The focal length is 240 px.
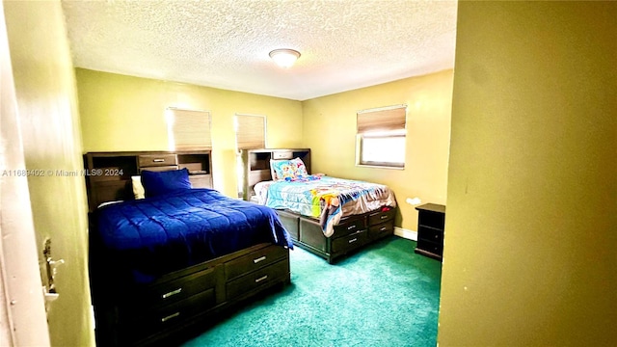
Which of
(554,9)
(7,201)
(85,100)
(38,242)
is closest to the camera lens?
(7,201)

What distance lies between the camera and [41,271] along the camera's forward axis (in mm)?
414

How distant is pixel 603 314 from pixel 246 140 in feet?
13.9

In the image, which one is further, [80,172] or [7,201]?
[80,172]

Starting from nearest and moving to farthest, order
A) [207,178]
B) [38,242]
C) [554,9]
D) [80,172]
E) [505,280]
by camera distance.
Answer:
[38,242]
[554,9]
[505,280]
[80,172]
[207,178]

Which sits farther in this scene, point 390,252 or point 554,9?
point 390,252

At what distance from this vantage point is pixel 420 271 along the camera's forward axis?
2.65 meters

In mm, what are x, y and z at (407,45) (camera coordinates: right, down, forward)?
(945, -1222, 2328)

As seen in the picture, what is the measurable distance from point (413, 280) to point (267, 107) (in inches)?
142

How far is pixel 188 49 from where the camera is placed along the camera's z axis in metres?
2.35

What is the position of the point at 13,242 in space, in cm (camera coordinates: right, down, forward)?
(-40, 9, 33)

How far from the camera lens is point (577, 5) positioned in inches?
18.3

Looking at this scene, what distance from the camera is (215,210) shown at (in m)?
2.25

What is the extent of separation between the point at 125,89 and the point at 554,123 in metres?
4.02

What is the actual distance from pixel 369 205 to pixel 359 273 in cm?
97

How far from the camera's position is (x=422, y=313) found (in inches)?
78.3

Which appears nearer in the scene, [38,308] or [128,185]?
[38,308]

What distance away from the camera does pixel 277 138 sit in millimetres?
4715

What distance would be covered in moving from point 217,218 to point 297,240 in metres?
1.56

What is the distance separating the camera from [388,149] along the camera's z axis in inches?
153

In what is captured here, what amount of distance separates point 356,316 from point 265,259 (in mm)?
901

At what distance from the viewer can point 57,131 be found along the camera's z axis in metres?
0.94

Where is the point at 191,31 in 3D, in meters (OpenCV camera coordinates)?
(-0.95, -1.15, 1.97)
